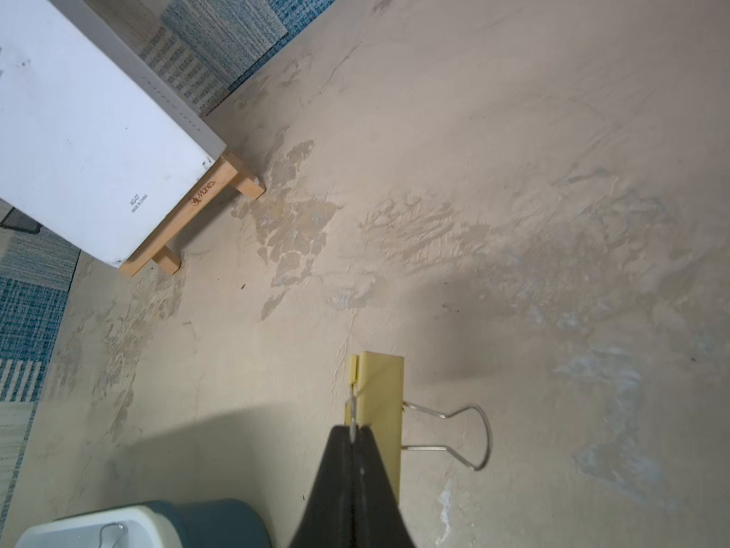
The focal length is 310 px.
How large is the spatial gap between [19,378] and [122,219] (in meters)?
0.545

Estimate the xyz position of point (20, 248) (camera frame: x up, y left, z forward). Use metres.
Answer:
(0.049, 0.715, 0.601)

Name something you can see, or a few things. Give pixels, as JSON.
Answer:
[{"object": "yellow binder clip", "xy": [380, 393]}]

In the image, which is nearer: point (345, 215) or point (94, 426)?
point (345, 215)

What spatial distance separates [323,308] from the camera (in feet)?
0.807

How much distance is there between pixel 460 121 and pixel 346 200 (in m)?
0.104

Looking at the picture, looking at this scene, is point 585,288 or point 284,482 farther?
point 284,482

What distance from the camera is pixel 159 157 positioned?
0.260 metres

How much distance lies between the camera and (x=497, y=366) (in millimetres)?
172

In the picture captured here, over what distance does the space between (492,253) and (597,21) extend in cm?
15.2

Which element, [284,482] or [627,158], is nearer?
[627,158]

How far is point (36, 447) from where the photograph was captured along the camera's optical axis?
46.7 cm

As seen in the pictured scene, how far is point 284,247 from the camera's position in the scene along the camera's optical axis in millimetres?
291

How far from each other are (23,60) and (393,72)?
0.284 metres

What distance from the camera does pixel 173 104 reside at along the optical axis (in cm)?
25.5

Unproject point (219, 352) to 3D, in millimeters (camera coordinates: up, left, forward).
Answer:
(-72, 145, 298)

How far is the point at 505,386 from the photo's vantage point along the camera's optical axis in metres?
0.168

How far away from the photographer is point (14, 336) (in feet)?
1.839
